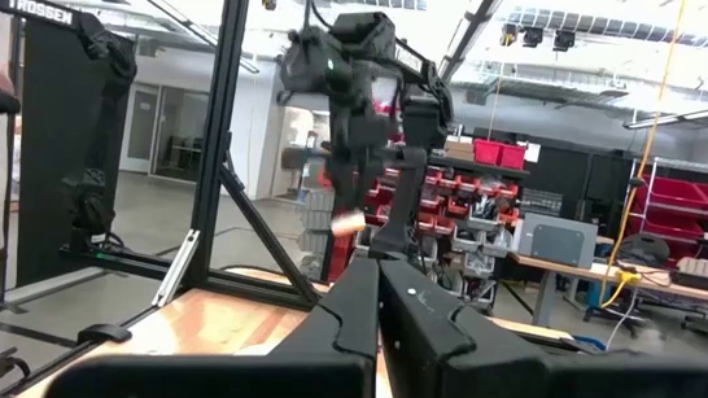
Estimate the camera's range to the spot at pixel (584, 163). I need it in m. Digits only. 3.75
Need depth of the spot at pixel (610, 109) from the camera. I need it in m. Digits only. 4.52
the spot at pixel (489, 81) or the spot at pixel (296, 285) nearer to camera spot at pixel (296, 285)
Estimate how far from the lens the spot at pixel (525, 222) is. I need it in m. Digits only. 2.20
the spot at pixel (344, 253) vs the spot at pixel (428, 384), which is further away spot at pixel (344, 253)
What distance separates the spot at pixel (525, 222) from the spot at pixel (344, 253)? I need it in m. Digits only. 1.05
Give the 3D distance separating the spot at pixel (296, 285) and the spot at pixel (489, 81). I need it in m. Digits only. 4.37
